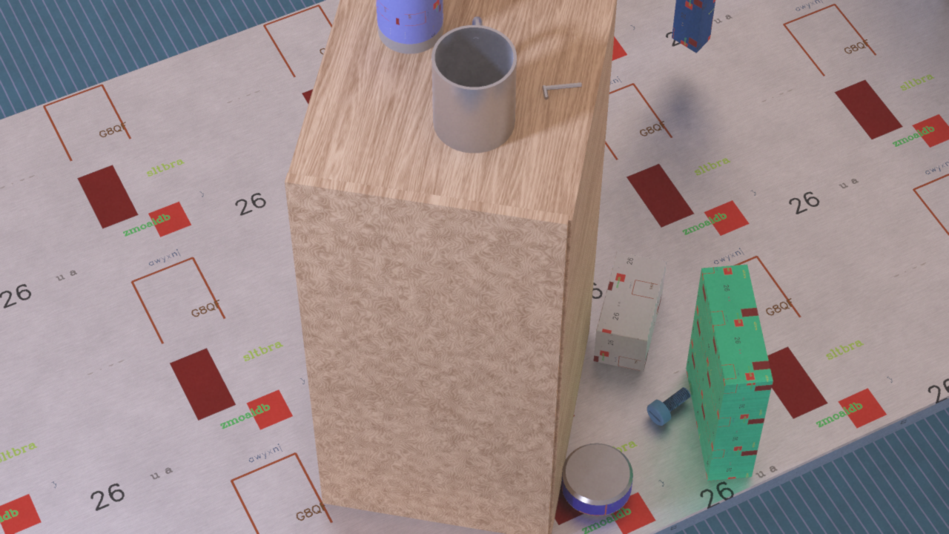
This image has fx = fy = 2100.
The mug at (477, 107) and the box at (629, 311) sit about 0.69 m from each other.
As the crow flies, the spot at (555, 121) to the hex key at (558, 87) is 0.04 m.
Measured from the camera, the farther of the box at (629, 311) and the mug at (477, 107) is the box.
